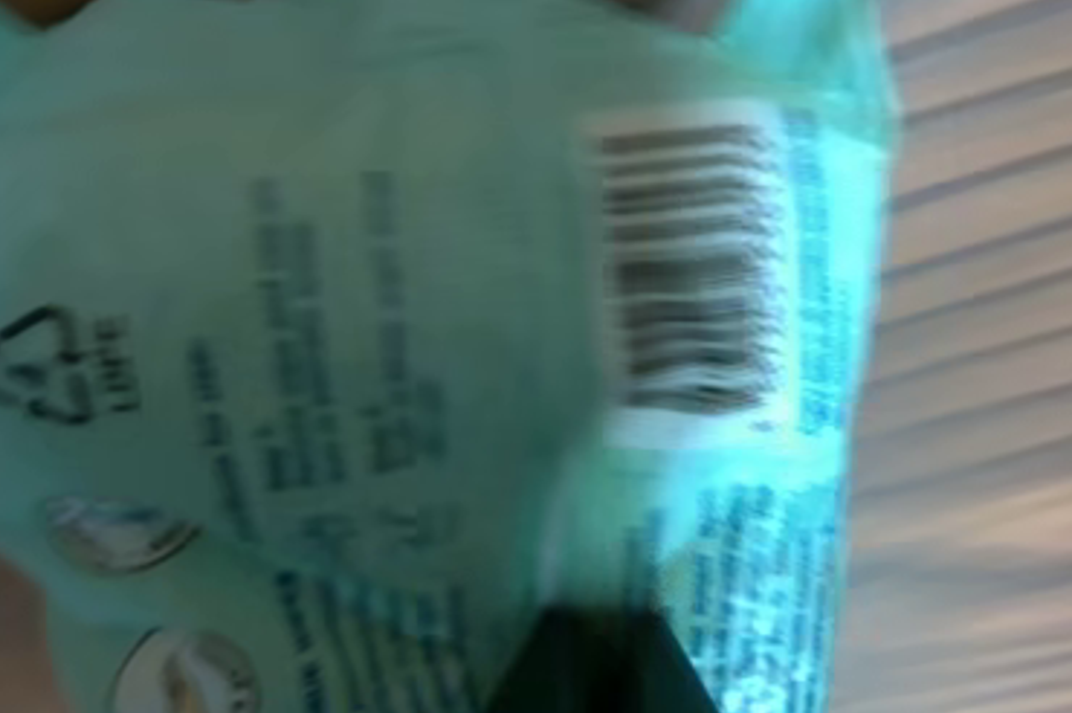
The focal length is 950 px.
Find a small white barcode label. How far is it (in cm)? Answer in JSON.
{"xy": [691, 160], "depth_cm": 7.6}
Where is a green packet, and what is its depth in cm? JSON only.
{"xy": [366, 259], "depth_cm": 7.7}
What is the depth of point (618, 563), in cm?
8.3
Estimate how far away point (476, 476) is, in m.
0.083
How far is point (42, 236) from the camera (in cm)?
7.6
